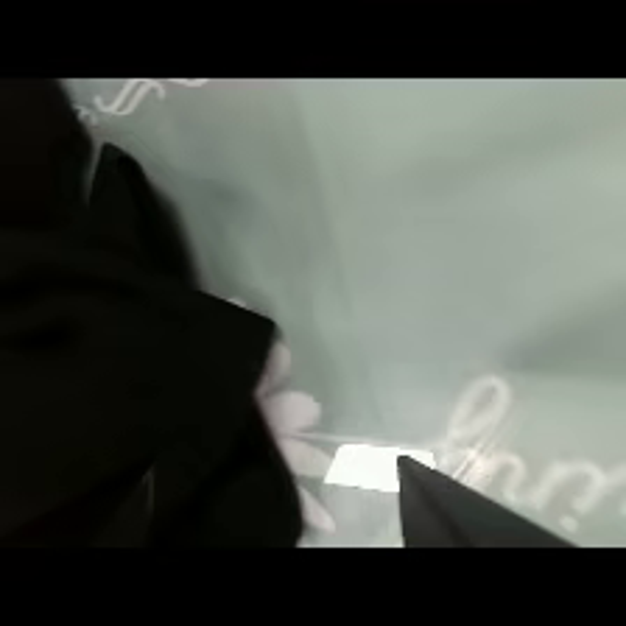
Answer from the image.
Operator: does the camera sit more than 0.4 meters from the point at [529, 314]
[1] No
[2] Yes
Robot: [1]
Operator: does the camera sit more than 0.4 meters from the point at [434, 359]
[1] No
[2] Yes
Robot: [1]
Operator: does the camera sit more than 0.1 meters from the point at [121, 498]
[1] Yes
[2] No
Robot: [1]
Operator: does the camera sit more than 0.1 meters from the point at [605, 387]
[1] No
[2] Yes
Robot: [2]
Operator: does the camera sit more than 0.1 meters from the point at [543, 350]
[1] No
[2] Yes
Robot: [2]
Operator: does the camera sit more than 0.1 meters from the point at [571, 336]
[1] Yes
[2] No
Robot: [1]
